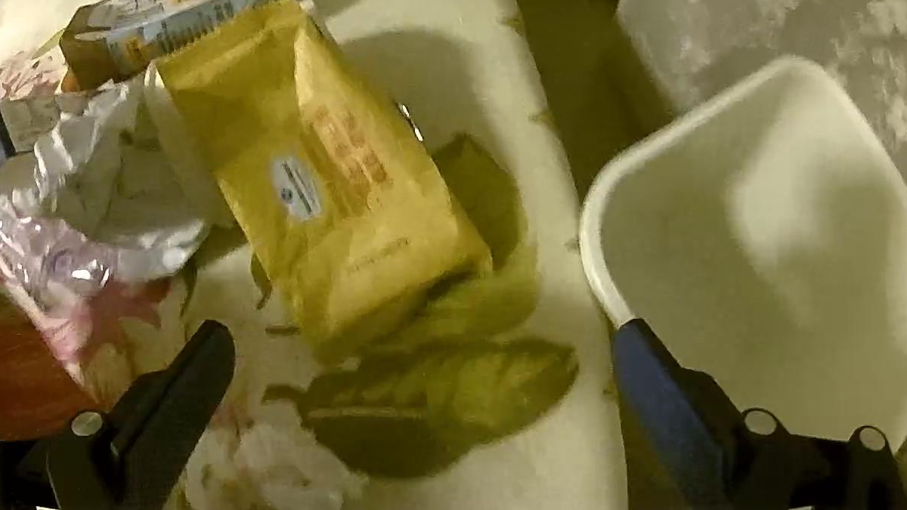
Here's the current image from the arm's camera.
Q: How much jaw opening does the yellow snack bag require? Answer in a sentence.
A: From the image, the width of the yellow snack bag is estimated at 7.4 centimetres.
Q: dist the light blue carton @ [178, 13] to the white trash bin @ [775, 232]? Answer in a sentence.
A: A straight line from the light blue carton to the white trash bin would be 41.5 centimetres long.
